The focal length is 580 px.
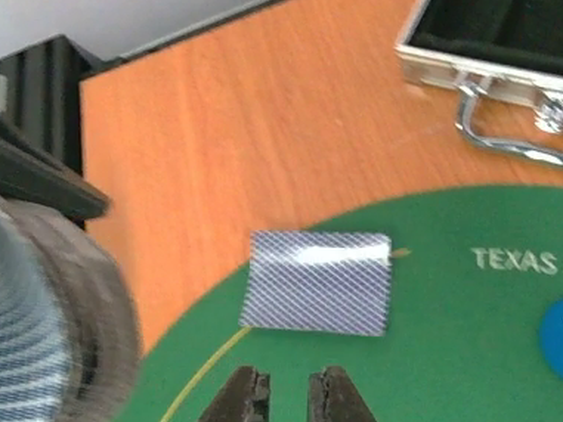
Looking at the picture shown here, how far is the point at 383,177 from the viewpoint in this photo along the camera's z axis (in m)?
0.369

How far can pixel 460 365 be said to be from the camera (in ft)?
0.998

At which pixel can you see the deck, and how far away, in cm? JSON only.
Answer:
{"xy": [19, 357], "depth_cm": 10.5}

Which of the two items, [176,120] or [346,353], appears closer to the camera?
[346,353]

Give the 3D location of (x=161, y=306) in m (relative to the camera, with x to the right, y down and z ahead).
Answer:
(-0.077, 0.061, 0.375)

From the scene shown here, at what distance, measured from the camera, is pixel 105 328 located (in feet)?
0.365

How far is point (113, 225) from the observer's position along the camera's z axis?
16.37 inches

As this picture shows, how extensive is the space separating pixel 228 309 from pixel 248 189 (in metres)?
0.084

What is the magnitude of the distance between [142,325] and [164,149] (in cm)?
13.3

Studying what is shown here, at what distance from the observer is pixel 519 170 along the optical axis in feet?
1.128

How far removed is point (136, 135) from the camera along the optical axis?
44.8 centimetres

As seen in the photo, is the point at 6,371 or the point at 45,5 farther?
the point at 45,5

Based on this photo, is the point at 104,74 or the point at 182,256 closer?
the point at 182,256

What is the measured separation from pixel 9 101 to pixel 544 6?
0.439 meters

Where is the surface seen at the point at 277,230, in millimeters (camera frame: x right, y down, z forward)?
(-3, 13, 373)

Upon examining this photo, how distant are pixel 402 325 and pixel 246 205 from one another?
0.431 feet

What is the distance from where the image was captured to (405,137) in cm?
37.7

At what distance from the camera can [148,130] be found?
1.464 feet
